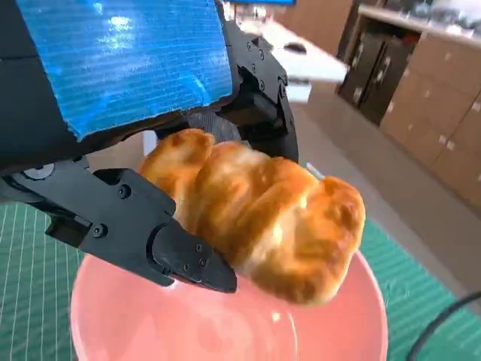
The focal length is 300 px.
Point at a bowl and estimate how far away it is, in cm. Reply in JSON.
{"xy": [121, 323], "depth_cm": 19.1}
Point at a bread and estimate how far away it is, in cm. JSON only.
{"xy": [263, 222], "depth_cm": 11.4}
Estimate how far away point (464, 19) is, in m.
1.96
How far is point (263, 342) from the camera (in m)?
0.24
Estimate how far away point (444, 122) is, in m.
1.84
